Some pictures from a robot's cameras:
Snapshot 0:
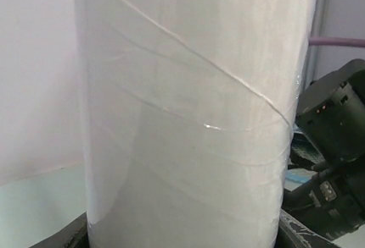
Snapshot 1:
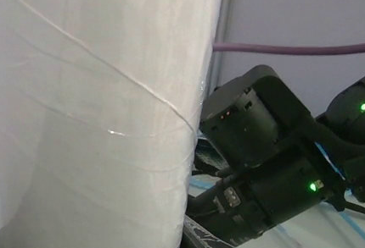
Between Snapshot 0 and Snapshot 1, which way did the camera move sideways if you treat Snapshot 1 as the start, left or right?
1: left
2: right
1
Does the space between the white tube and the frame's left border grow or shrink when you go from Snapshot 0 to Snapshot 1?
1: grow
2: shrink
2
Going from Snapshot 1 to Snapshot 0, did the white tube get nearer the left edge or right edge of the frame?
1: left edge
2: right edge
2
